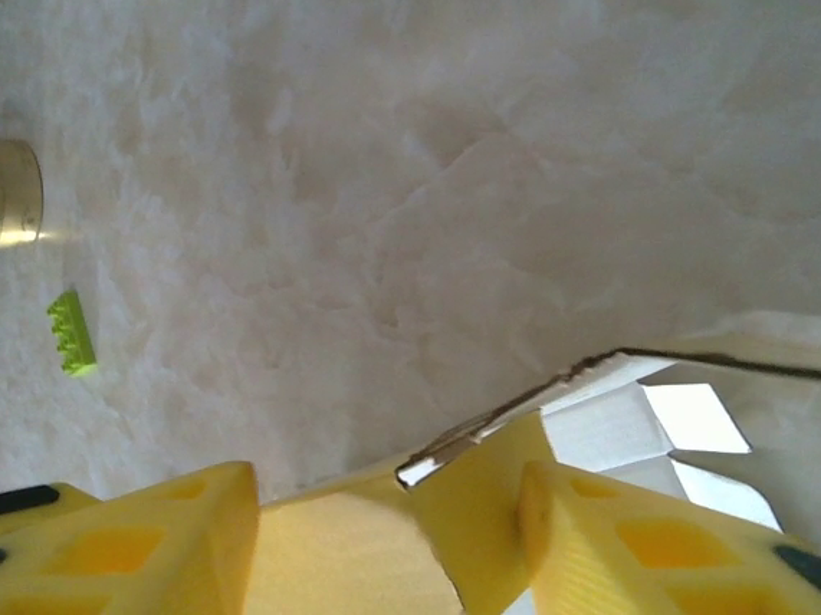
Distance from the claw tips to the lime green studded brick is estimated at 17 in.
